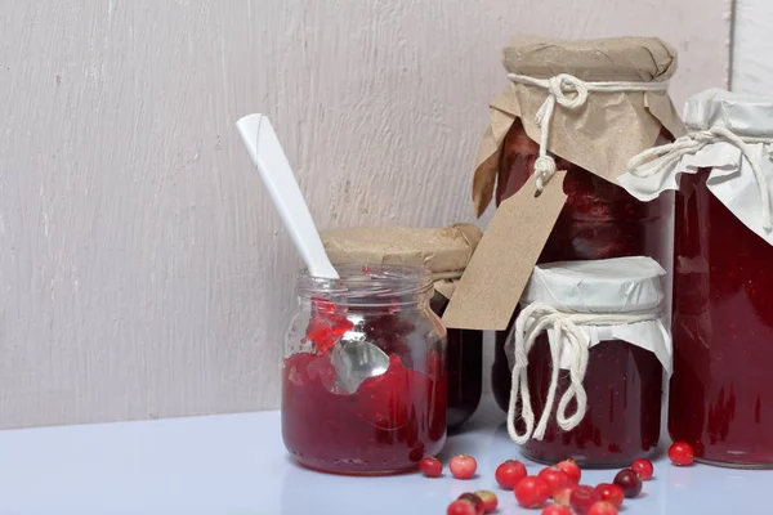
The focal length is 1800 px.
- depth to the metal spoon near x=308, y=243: 79cm.
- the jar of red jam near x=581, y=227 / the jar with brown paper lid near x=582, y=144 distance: 4cm.
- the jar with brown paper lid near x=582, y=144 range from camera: 80cm.
